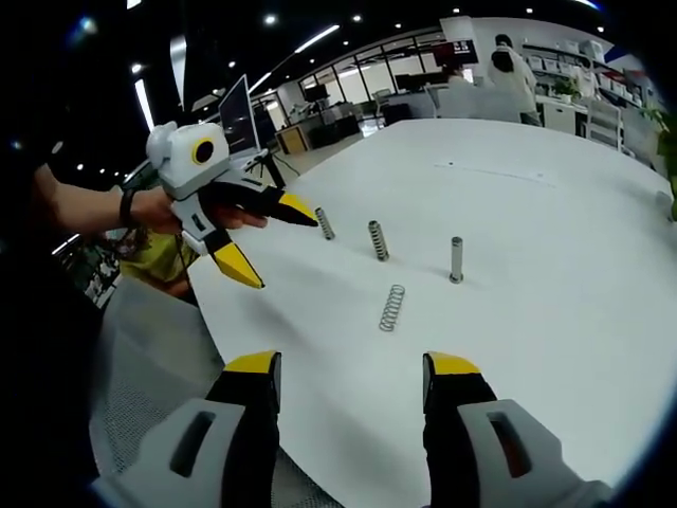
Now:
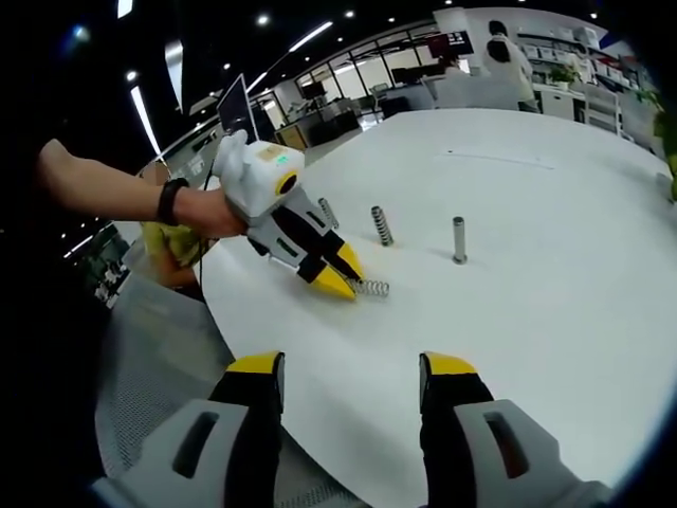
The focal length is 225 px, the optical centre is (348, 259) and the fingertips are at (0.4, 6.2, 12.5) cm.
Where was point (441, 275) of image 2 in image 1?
[437, 294]
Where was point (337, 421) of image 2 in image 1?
[332, 425]
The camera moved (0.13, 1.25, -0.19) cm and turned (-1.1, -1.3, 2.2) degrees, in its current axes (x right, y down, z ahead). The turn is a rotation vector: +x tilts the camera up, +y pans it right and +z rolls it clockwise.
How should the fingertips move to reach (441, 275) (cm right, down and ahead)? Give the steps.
In image 1: (437, 294)
Lens distortion: too large to triangulate
Depth by eye ≈ 23.5 cm
Right of the camera ≈ 10.4 cm
Down from the camera ≈ 1.9 cm
From the fingertips = (right, down, depth) - fingertips = (10.4, 1.9, 23.5) - (0.4, 6.2, 12.5) = (10.0, -4.3, 11.0) cm
Is that point where the fingertips would close? no
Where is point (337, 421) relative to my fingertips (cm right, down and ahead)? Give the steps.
In image 1: (332, 425)
Lens distortion: too large to triangulate
Depth by eye ≈ 16.2 cm
Right of the camera ≈ -0.9 cm
Down from the camera ≈ 14.5 cm
From the fingertips = (right, down, depth) - fingertips = (-0.9, 14.5, 16.2) - (0.4, 6.2, 12.5) = (-1.3, 8.3, 3.7) cm
Is that point where the fingertips would close? no
